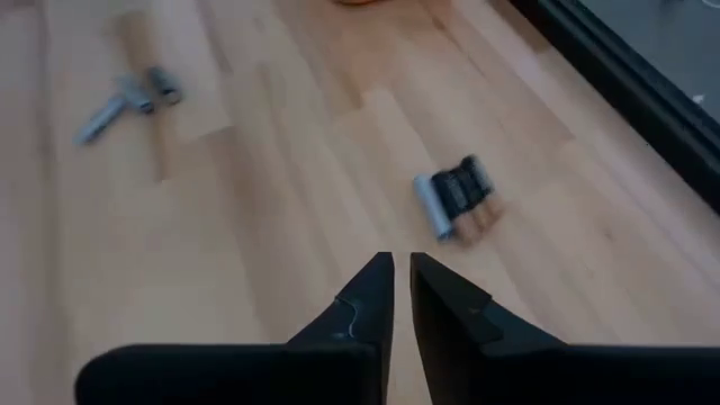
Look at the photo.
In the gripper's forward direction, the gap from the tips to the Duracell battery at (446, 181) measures 5 inches.
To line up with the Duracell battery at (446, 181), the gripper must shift right.
